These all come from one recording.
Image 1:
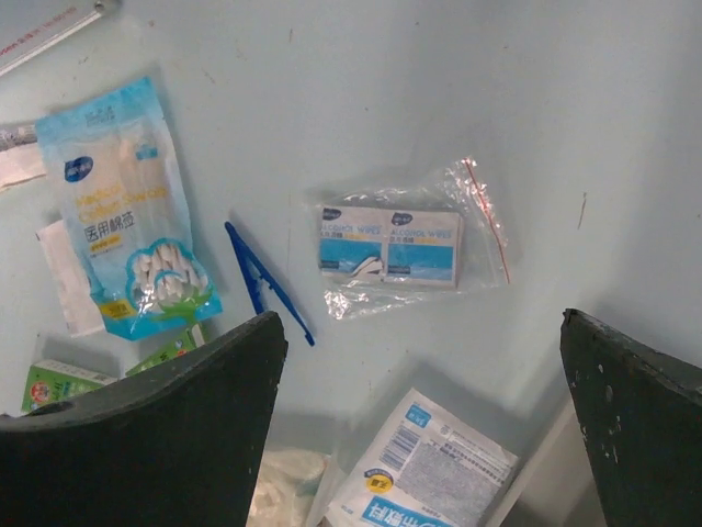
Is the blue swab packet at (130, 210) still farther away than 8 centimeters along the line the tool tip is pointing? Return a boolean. True
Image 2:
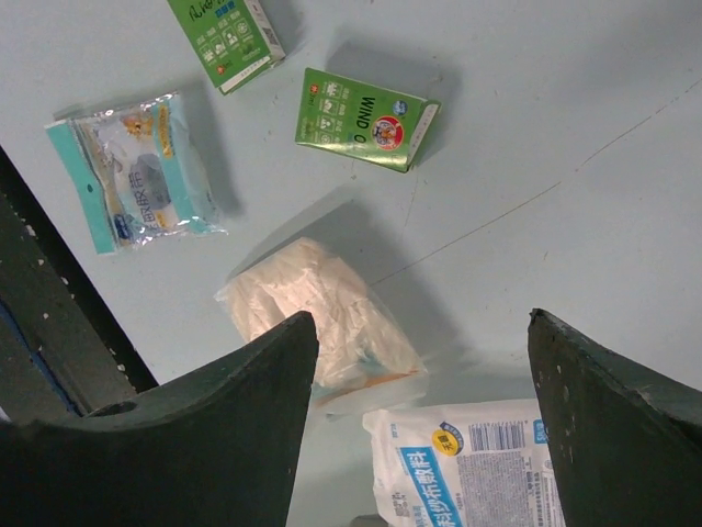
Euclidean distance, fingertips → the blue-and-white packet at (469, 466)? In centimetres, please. About 13.8 centimeters from the blue-and-white packet at (469, 466).
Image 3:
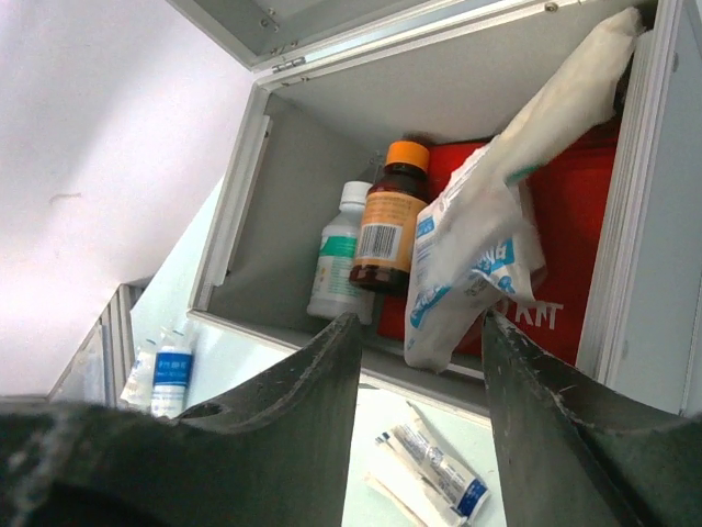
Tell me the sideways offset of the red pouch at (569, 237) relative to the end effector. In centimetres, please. For the red pouch at (569, 237): 6.6 centimeters right.
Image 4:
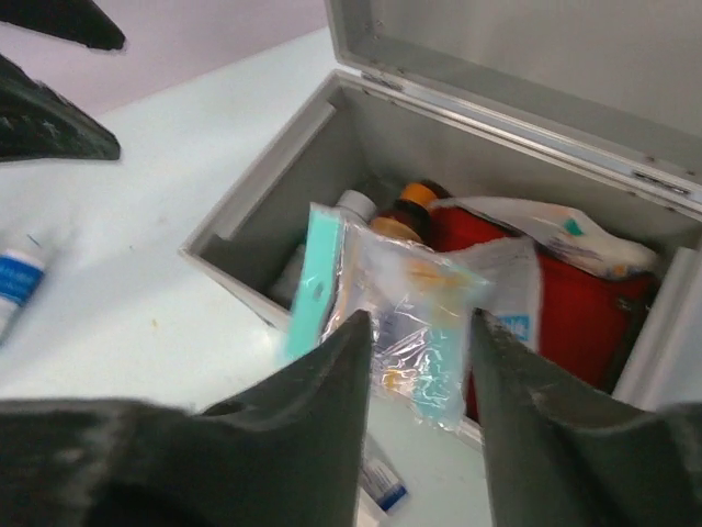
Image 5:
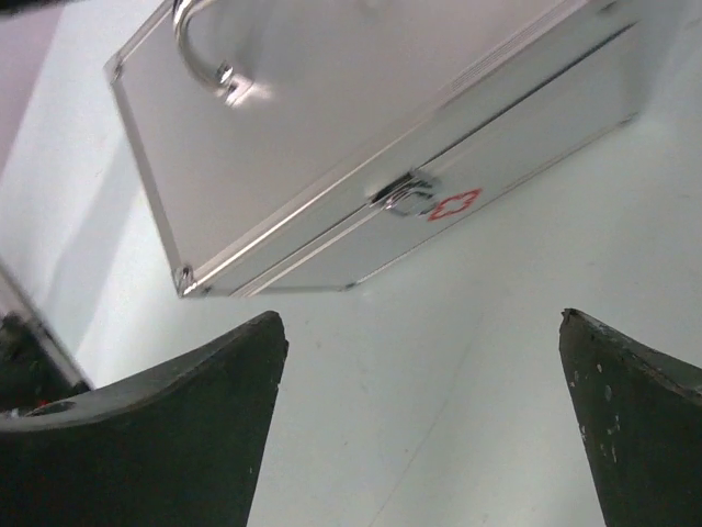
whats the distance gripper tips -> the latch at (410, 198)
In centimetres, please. Close to 10.5 centimeters.
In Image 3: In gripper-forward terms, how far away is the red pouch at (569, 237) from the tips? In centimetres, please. Close to 6.3 centimeters.
